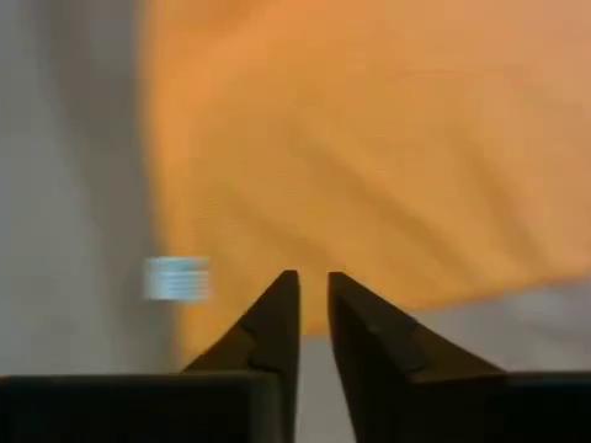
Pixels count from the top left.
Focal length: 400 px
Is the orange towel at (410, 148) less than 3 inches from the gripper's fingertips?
no

